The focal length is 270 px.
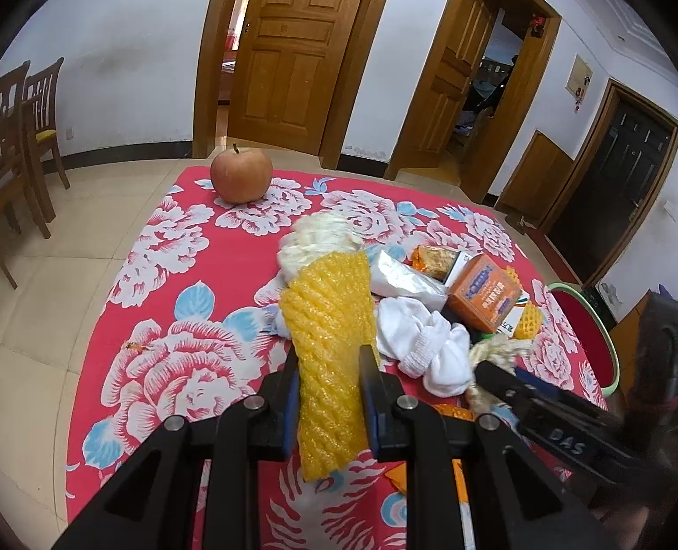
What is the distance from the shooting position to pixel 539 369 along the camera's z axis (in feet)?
0.70

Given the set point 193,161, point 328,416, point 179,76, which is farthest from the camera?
point 193,161

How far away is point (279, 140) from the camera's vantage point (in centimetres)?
179.7

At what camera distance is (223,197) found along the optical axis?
0.26 m

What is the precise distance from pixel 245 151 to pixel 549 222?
10.040 feet

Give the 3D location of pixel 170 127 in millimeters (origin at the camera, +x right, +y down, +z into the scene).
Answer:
(-1061, -951, 1275)

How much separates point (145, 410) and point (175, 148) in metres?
1.84

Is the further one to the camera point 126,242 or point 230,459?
point 126,242

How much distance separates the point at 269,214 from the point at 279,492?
25.6cm

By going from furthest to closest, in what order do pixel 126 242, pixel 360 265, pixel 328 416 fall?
pixel 126 242, pixel 360 265, pixel 328 416

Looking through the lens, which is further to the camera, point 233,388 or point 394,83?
point 394,83

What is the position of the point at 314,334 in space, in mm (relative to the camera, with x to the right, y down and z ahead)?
(-9, 22, 99)

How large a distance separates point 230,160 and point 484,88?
4.13m

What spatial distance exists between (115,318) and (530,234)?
9.198 feet

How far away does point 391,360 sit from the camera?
185mm

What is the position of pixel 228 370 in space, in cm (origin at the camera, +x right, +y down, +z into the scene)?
(-7.0, 6.0, 15.3)

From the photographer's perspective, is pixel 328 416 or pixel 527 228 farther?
pixel 527 228

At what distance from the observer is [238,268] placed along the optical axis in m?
0.22

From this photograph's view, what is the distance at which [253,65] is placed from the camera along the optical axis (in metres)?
1.41

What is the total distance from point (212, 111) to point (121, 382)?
182.8 centimetres

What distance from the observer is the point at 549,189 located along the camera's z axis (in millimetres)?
1955

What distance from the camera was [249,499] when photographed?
0.133ft

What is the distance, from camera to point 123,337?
14.0 centimetres
